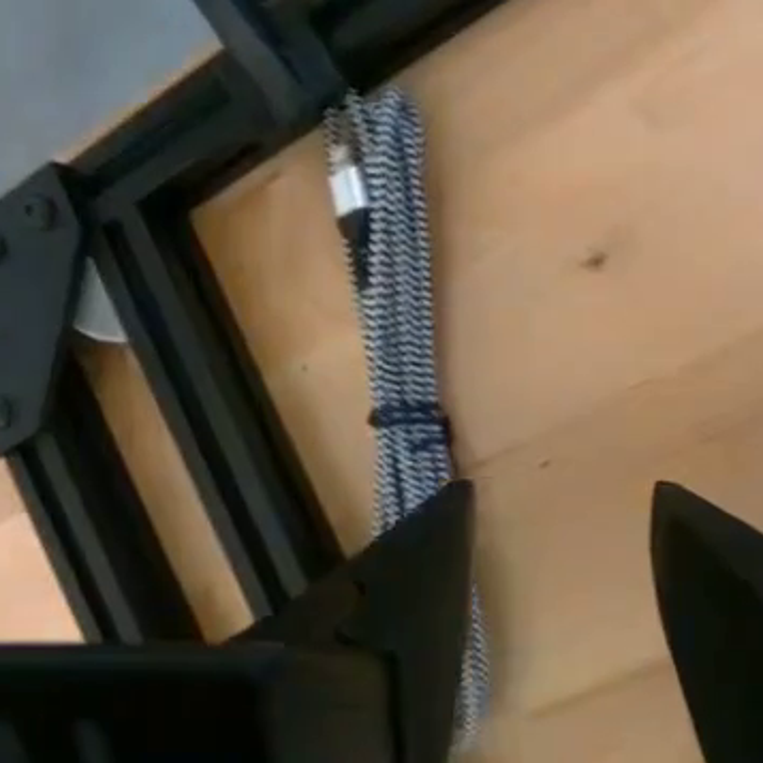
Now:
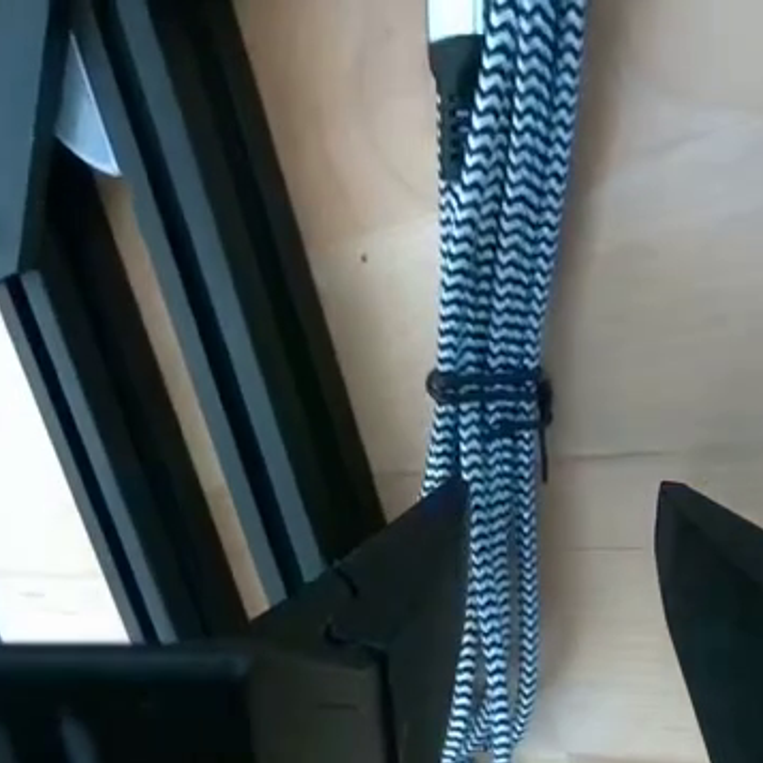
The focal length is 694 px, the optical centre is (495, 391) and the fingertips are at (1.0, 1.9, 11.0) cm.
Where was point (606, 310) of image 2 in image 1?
[470, 356]
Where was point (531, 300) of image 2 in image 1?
[424, 356]
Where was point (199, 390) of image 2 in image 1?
[199, 484]
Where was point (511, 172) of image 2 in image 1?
[398, 277]
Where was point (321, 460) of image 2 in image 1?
[294, 514]
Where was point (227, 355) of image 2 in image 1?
[220, 451]
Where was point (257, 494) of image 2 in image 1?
[250, 551]
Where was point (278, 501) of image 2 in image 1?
[268, 550]
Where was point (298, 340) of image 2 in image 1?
[265, 433]
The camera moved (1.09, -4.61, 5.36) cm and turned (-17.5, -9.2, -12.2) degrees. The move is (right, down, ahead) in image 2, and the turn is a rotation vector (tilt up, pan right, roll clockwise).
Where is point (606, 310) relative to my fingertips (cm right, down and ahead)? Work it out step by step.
Match in image 1: (470, 356)
Lens distortion: small
With the camera's turn undone = (470, 356) rotated by (17.5, 9.2, 12.2) degrees = (616, 141)
Disparity in y = 141 - 310 = -169 px
Pixels from centre = 141 - 391 = -250 px
Depth = (focal length * move down - pixels from centre * move ahead) / disparity = (694 * (-4.61) - (-250) * 5.36) / (-169) = (-3199.34 - (-1340)) / (-169) = -1859.34 / (-169) = 11.0 cm
Right of the camera = (x - centre x) * depth / focal length = (606 - 495) * 11.0 / 694 = 1.8 cm
Down from the camera = (y - centre y) * depth / focal length = (310 - 391) * 11.0 / 694 = -1.3 cm
From the fingertips = (right, down, depth) - fingertips = (1.8, -1.3, 11.0) - (1.0, 1.9, 11.0) = (0.8, -3.2, 0.0) cm
Between the fingers? no
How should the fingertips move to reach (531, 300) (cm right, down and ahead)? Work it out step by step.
Match in image 1: (424, 356)
Lens distortion: small
With the camera's turn undone = (424, 356) rotated by (17.5, 9.2, 12.2) degrees = (568, 131)
Disparity in y = 131 - 300 = -169 px
Pixels from centre = 131 - 391 = -260 px
Depth = (focal length * move down - pixels from centre * move ahead) / disparity = (694 * (-4.61) - (-260) * 5.36) / (-169) = (-3199.34 - (-1393.6)) / (-169) = -1805.74 / (-169) = 10.7 cm
Right of the camera = (x - centre x) * depth / focal length = (531 - 495) * 10.7 / 694 = 0.6 cm
Down from the camera = (y - centre y) * depth / focal length = (300 - 391) * 10.7 / 694 = -1.4 cm
From the fingertips = (right, down, depth) - fingertips = (0.6, -1.4, 10.7) - (1.0, 1.9, 11.0) = (-0.4, -3.3, -0.3) cm
Between the fingers? no
